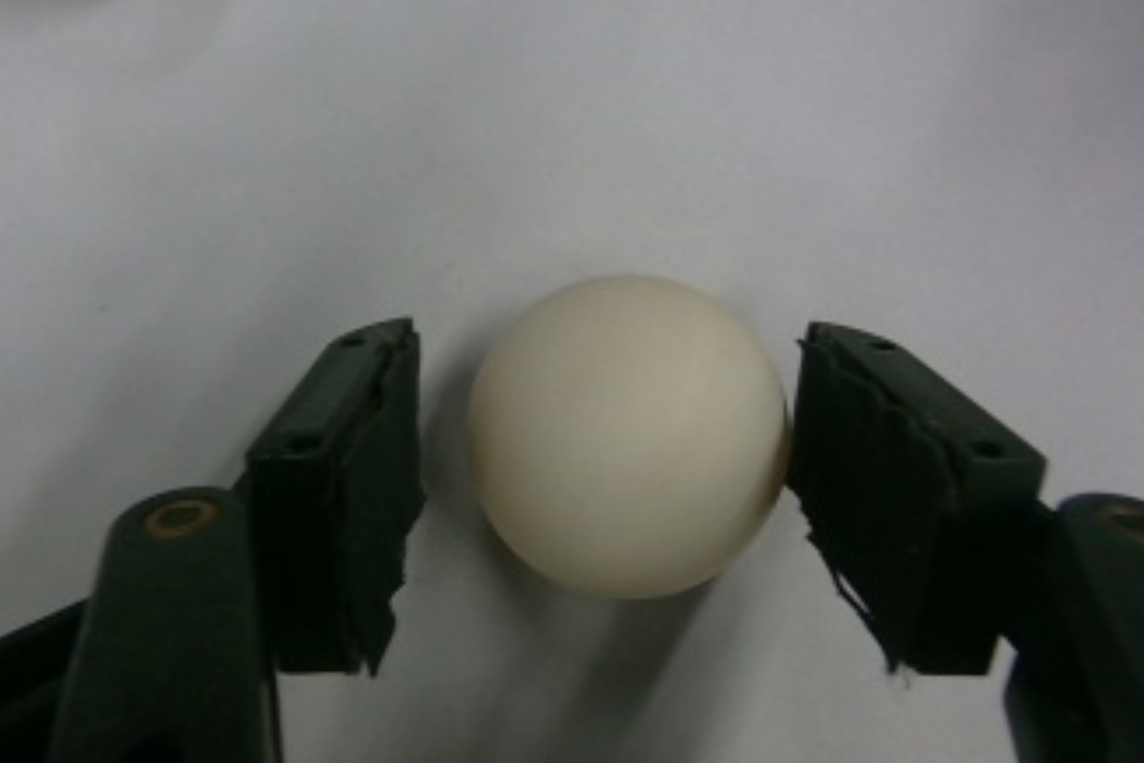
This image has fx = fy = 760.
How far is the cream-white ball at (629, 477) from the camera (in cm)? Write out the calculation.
Real size ≈ 3.7 cm
Opposite edges: (629, 278), (629, 596)
Size in pixels = 596 − 278 = 318 px
Distance = focal length × real size / size in pixels = 760 × 3.7 / 318 = 8.8 cm
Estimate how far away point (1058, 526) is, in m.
0.065
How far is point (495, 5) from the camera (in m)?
0.132
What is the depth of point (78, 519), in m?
0.106
